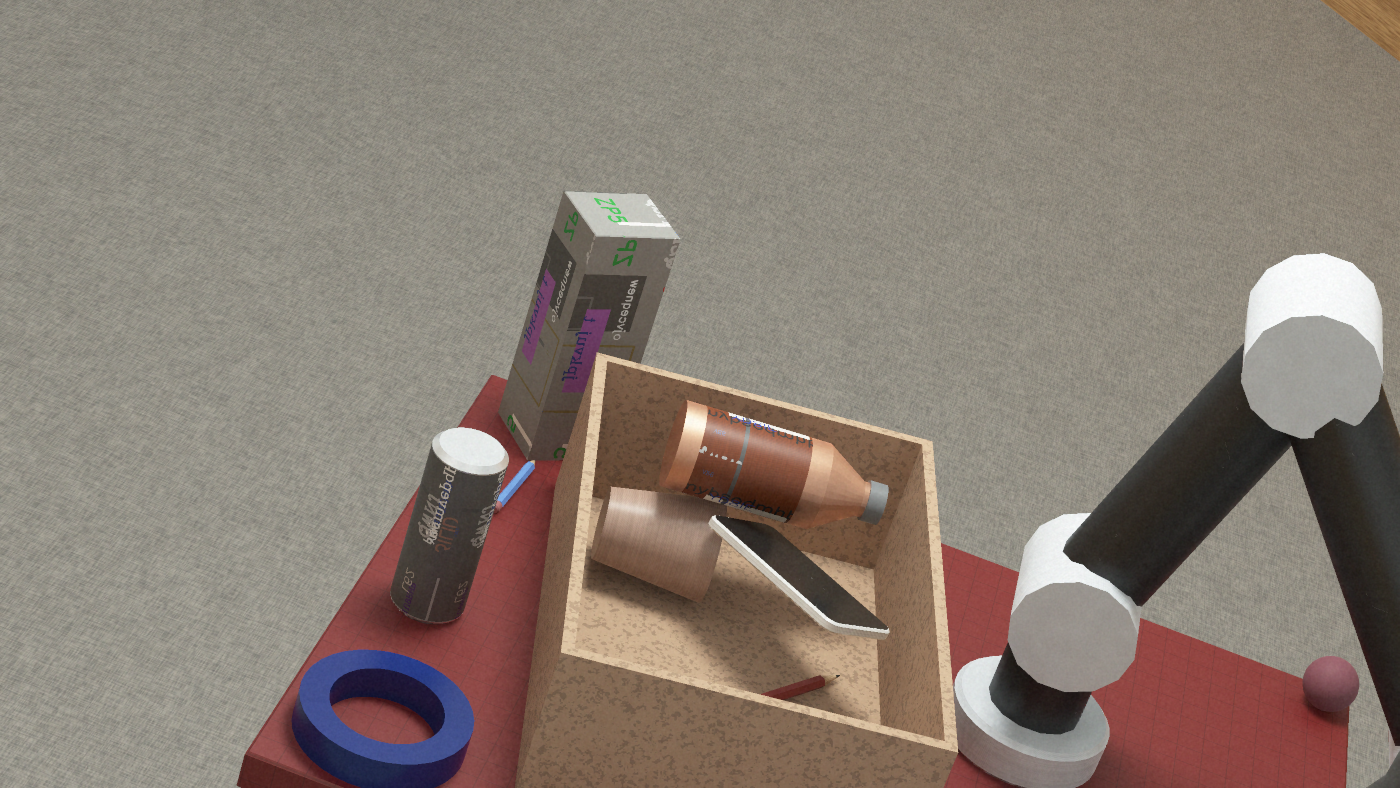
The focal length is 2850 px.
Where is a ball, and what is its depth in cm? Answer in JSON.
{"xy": [1330, 683], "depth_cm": 217.1}
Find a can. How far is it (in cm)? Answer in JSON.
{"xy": [449, 525], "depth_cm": 191.6}
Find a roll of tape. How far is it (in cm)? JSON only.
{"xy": [369, 754], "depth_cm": 178.7}
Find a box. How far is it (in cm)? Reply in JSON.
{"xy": [585, 311], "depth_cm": 211.2}
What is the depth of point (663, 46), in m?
4.882
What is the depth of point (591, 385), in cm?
206.8
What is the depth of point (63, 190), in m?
3.889
